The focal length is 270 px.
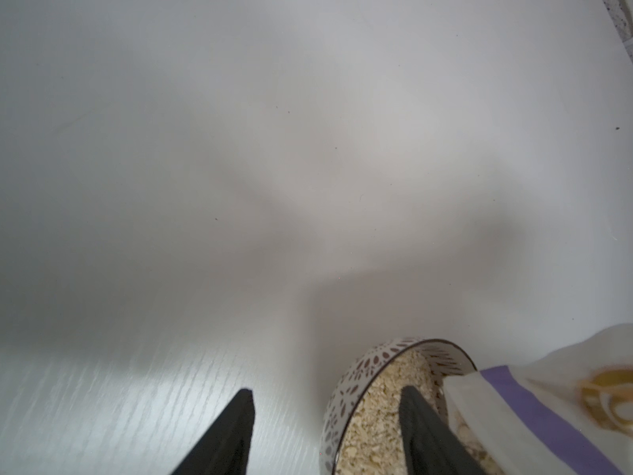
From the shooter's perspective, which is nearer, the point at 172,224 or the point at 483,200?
the point at 172,224

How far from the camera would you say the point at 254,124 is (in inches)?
6.13

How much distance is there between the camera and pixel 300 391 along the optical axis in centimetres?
16.9

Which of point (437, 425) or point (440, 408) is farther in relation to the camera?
point (440, 408)

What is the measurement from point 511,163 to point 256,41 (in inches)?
10.20

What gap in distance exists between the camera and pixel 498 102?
25.5 cm

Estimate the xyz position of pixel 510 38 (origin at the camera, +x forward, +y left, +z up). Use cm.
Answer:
(26.4, -19.8, 19.0)

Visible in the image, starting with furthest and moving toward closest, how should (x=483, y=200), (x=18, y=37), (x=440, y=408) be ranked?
1. (x=483, y=200)
2. (x=440, y=408)
3. (x=18, y=37)

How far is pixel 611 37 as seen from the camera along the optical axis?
37.6cm

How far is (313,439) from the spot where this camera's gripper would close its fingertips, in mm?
106

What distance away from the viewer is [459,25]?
0.760ft

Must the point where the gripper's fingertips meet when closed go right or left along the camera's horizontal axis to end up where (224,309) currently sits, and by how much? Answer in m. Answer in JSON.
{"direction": "left", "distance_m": 0.056}

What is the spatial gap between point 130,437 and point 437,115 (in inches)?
11.02

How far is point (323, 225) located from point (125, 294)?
4.28 inches

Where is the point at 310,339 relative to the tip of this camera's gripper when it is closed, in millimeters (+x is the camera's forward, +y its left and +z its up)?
(76, 9, -9)

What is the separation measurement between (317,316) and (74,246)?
0.126 metres

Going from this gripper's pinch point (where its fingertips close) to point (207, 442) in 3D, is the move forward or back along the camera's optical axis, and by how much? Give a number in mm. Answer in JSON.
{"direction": "back", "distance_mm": 25}

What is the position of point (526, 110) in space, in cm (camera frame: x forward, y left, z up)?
(27.7, -22.7, 12.8)

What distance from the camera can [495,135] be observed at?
9.91 inches

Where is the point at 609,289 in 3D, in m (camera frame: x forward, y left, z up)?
(0.369, -0.434, -0.072)

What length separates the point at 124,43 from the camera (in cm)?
13.2

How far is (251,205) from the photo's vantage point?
15.5 cm

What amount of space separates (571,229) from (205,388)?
0.426 m

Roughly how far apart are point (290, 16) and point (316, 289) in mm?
159

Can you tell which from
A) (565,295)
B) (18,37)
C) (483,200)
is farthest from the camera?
(565,295)

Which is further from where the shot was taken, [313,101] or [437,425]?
[313,101]

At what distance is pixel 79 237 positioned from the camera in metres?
0.125
